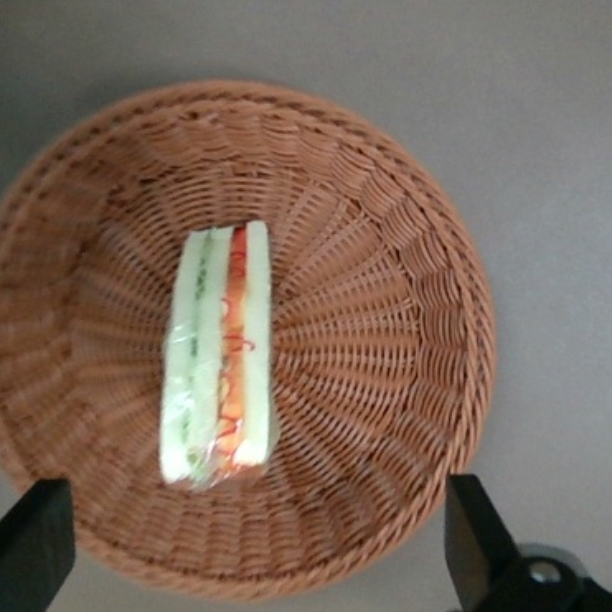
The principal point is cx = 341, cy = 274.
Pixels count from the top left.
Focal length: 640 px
Input: Find the sandwich in the camera frame (x right, y down, z forward) and report its coordinates in centimeters.
Output: (-5.9, 4.0, 30.5)
